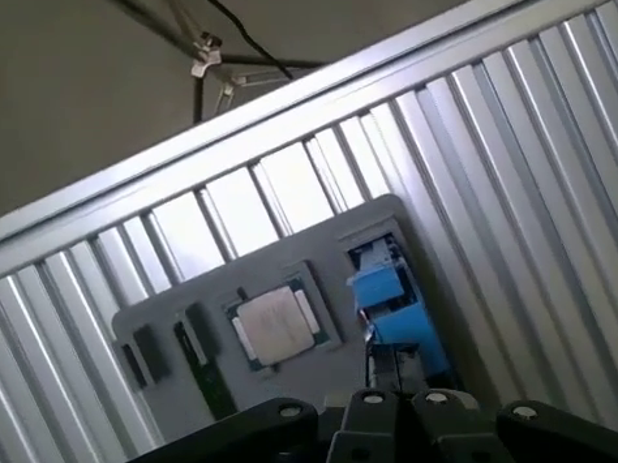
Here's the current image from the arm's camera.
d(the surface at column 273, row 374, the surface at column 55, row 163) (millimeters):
1035
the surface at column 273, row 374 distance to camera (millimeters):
339
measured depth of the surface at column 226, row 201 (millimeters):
343
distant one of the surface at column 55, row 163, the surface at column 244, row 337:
surface at column 55, row 163
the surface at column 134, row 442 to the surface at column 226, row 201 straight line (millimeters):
174
